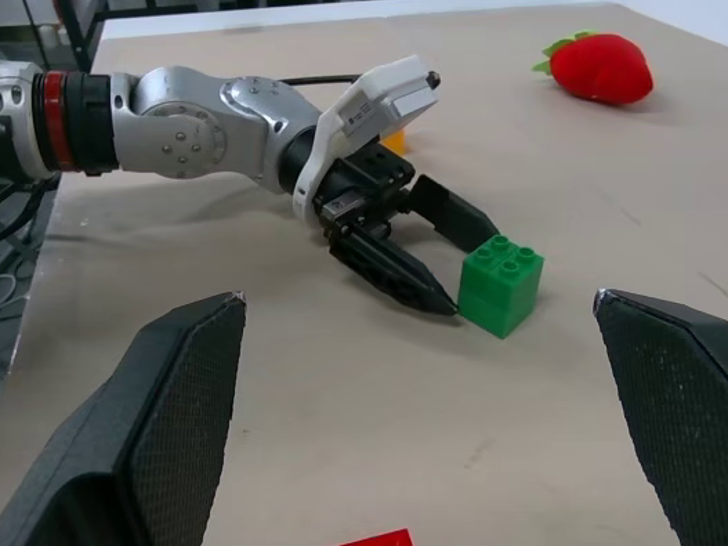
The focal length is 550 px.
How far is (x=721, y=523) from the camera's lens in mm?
70

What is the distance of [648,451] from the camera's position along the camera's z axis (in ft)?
0.280

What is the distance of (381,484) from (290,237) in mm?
175

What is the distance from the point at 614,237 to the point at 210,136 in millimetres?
260

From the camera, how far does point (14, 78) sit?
0.291 meters

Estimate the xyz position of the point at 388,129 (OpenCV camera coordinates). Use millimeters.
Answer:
(14, -77, 290)

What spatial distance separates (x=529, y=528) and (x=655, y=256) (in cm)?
20.6

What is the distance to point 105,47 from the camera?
2.235 feet

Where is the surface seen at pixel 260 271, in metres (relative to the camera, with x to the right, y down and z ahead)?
(-0.060, -0.001, 0.320)

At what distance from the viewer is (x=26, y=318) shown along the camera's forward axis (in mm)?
296

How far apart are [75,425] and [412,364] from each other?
0.700ft

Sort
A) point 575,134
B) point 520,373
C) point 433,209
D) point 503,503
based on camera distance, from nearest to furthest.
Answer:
1. point 503,503
2. point 520,373
3. point 433,209
4. point 575,134

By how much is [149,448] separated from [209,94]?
0.958 ft

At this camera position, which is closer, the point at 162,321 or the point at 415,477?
the point at 162,321

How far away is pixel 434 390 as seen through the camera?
25.5cm

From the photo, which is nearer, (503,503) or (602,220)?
(503,503)

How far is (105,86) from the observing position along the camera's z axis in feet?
1.014

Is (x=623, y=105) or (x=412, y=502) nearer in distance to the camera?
(x=412, y=502)

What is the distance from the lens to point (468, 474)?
0.721ft

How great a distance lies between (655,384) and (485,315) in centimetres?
19.9

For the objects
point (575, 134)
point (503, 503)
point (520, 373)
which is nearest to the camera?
point (503, 503)

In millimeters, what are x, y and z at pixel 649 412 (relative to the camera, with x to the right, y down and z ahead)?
(44, 22, 85)

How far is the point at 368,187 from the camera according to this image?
306mm
